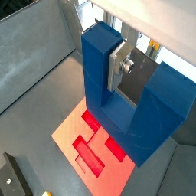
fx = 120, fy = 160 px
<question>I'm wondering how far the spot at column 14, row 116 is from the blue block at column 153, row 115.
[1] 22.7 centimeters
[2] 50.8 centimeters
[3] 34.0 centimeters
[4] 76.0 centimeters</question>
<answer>[2]</answer>
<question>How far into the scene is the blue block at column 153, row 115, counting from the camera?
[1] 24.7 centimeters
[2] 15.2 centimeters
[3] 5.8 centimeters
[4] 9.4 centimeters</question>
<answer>[4]</answer>
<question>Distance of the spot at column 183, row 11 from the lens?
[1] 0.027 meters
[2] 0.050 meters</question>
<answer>[2]</answer>
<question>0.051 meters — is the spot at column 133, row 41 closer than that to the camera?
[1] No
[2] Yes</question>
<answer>[1]</answer>
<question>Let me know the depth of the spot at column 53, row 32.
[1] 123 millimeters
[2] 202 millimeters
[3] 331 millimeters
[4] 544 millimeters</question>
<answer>[4]</answer>
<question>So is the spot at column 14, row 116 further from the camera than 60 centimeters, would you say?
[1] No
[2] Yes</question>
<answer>[1]</answer>
